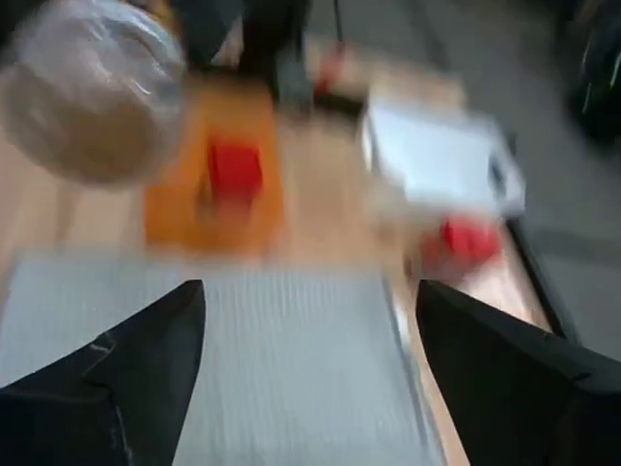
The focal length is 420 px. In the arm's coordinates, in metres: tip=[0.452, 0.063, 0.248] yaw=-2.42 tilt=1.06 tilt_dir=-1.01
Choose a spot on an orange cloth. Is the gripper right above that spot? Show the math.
Orange cloth: pixel (216, 214)
Where the gripper would land: below the image
Error right in the image ≈ -0.014 m
Error up in the image ≈ 0.184 m
Image right, in the arm's axes = (cos(yaw), sin(yaw)) = (cos(-2.42), sin(-2.42)) = (-0.751, -0.661)
Image up, in the arm's axes = (-sin(yaw), cos(yaw)) = (0.661, -0.751)
Move = error right × image right + error up × image up = -0.014 × (-0.751, -0.661) + 0.184 × (0.661, -0.751) = (0.132, -0.129) m
New position = tip + move = (0.452, 0.063) + (0.132, -0.129) = (0.584, -0.066) m
Distance to move = √(0.132² + (-0.129)²) = 0.185 m
Lined up (within 0.02 m)? 0.185 ≥ 0.02, so no
